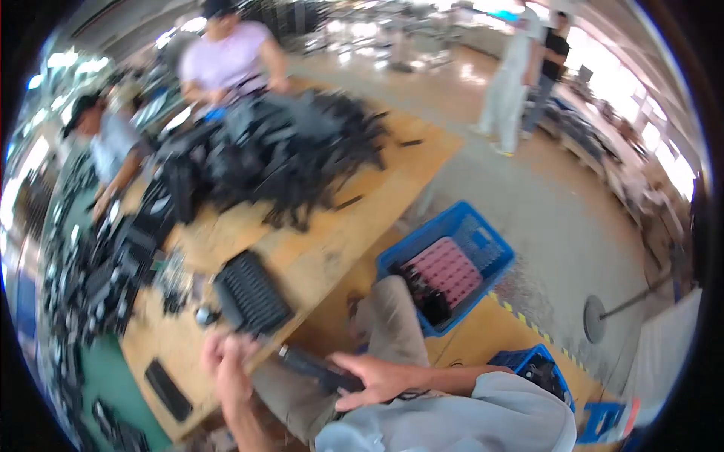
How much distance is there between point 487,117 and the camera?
5.248ft

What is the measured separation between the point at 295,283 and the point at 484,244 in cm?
104.0

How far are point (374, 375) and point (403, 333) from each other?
1.073 ft

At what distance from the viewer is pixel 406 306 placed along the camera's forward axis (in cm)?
66.7

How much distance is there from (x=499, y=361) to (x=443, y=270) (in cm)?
59.6

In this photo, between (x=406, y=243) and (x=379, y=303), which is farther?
(x=406, y=243)

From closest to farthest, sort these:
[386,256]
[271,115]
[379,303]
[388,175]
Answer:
[271,115] → [388,175] → [379,303] → [386,256]

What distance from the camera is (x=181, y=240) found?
49.8cm

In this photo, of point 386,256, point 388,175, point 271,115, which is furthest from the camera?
point 386,256

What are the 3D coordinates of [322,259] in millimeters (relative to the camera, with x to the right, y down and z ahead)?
(-68, 61, 474)

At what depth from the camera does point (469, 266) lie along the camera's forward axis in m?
1.209

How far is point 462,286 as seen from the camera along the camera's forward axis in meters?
1.146

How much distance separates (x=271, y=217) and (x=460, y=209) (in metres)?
0.959

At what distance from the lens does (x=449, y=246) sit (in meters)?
1.279

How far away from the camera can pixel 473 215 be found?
1085mm

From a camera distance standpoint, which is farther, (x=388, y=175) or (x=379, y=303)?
(x=379, y=303)

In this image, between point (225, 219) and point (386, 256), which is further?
point (386, 256)

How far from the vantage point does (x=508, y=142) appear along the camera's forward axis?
1647 millimetres

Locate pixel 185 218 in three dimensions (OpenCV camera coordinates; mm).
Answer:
(-479, -33, 524)

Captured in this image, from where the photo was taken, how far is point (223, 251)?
479 mm

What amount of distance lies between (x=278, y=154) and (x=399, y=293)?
1.722ft

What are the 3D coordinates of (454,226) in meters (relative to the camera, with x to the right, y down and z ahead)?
(0.544, -0.021, 1.191)

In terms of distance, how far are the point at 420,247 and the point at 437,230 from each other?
4.79 inches
